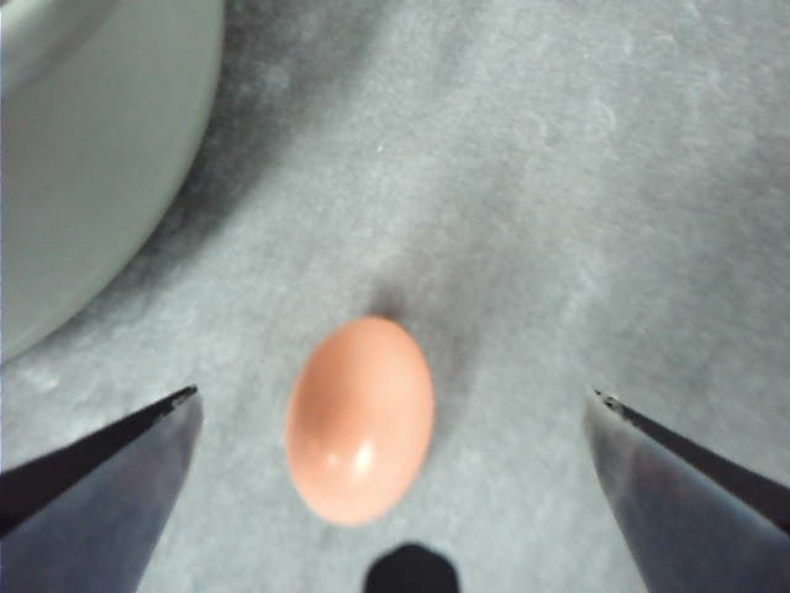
**Question:** Need depth of the egg from the camera. Answer in m. Just the number.
**Answer:** 0.150

**Question:** Could you tell me whether the egg would fit into a gap 0.03m wide?
**Answer:** Nope.

